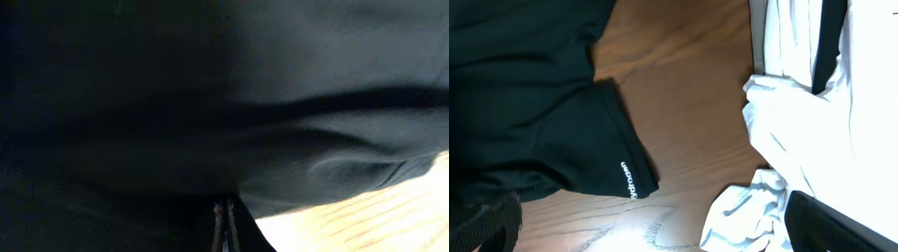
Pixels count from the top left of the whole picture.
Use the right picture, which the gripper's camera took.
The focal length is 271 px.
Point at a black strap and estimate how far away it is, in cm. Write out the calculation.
Position in the image: (825, 23)
Edge pixels: (820, 28), (841, 31)
Apparent span = √((841 - 820)² + (31 - 28)²) = 21 px
Real span ≈ 2.3 cm
Distance = focal length × real span / apparent span = 271 × 2.3 / 21 = 29.7 cm
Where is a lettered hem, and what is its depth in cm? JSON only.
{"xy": [623, 180], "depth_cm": 33.2}
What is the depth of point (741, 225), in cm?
31.8
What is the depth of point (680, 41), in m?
0.35
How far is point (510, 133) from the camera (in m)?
0.35
